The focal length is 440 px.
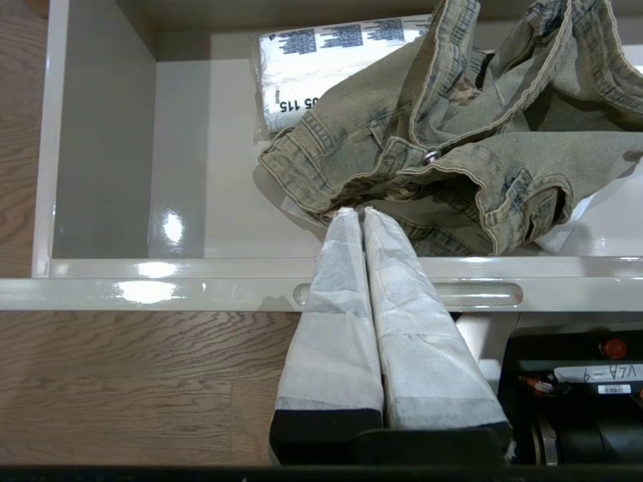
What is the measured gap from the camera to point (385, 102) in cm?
44.3

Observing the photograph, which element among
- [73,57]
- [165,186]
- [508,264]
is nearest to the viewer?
[508,264]

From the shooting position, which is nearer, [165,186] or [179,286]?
[179,286]

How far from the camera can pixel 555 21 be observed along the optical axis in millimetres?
376

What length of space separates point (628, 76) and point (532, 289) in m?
0.26

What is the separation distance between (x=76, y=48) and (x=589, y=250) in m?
0.52

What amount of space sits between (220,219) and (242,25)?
23.1cm

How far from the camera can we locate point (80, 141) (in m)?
0.37

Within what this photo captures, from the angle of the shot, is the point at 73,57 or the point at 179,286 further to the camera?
the point at 73,57

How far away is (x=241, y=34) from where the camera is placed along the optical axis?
1.697 ft

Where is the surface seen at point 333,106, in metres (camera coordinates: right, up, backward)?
(0.012, 0.135, -0.440)

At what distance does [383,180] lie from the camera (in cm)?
37.8

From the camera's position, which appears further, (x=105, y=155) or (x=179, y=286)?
(x=105, y=155)

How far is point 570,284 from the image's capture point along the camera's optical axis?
0.23 meters

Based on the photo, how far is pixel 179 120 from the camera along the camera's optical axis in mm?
502

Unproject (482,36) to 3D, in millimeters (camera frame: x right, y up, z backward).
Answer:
(182, 231, -493)

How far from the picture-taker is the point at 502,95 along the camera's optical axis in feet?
1.32

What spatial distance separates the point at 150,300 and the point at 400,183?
0.22 m

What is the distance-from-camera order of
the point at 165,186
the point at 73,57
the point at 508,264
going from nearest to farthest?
the point at 508,264
the point at 73,57
the point at 165,186

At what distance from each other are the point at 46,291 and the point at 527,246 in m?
0.42

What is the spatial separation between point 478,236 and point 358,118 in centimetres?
16.8

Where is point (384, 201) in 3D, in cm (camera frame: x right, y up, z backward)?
(6.0, 3.8, -41.5)

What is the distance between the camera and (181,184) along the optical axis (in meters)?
0.49
